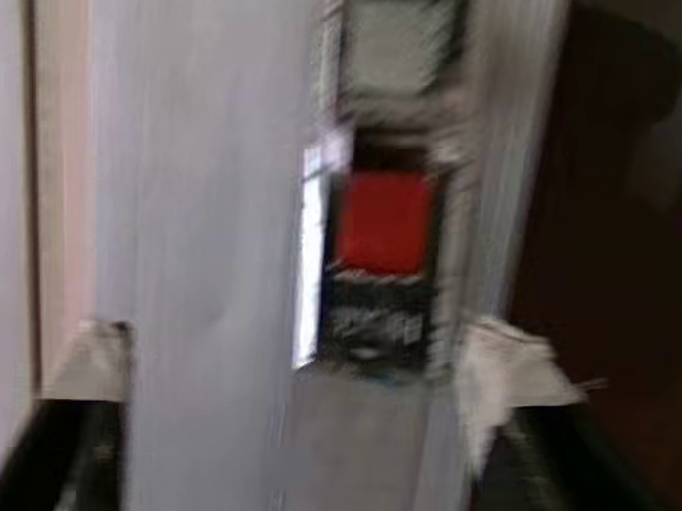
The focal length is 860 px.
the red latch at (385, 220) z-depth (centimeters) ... 14.0
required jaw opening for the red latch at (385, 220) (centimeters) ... 1.5
